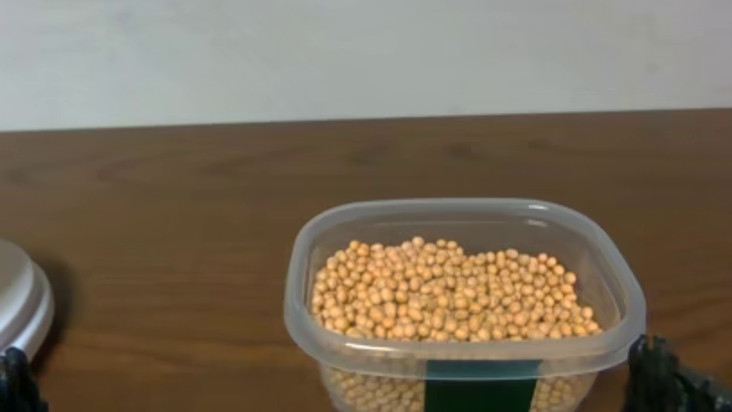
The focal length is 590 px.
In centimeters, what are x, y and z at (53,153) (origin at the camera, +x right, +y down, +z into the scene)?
(-32.1, -5.3, 57.3)

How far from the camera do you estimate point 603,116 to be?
59.7 cm

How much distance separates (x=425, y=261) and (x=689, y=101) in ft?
1.434

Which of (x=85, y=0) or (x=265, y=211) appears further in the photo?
(x=85, y=0)

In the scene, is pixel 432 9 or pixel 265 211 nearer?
pixel 265 211

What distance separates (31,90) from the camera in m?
0.588

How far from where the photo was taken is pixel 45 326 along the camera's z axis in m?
0.329

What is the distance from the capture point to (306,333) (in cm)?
24.7

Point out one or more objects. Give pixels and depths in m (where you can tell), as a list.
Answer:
- beans (454, 288): 0.296 m
- clear tub (472, 387)

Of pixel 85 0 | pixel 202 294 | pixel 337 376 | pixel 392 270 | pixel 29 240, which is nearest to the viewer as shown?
pixel 337 376

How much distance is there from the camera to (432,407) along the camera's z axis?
0.868 feet

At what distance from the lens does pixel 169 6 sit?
549 millimetres

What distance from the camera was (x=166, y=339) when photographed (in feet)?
1.127

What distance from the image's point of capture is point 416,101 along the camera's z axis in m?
0.605

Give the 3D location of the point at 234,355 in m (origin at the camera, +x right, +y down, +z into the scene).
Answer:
(-0.076, 0.086, 0.331)

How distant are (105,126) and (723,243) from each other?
0.574 metres

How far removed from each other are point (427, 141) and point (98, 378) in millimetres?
356

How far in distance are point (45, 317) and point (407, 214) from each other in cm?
22.0
